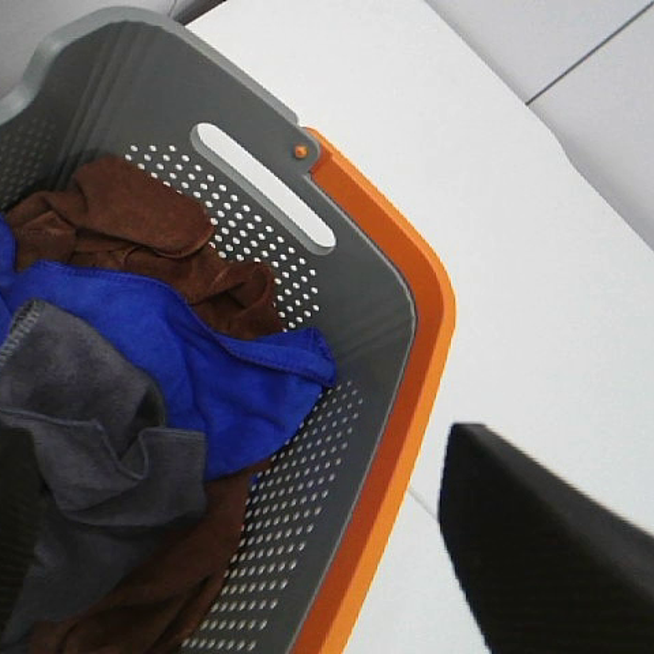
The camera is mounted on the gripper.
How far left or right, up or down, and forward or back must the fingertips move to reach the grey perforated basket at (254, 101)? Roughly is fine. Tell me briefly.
You'd move 0.01 metres right, 0.04 metres up and 0.30 metres forward.
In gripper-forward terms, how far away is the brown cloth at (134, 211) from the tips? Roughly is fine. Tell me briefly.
Still 0.33 metres.
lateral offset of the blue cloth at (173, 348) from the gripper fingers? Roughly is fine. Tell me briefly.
From here, 0.04 metres left.
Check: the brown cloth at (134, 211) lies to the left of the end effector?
yes
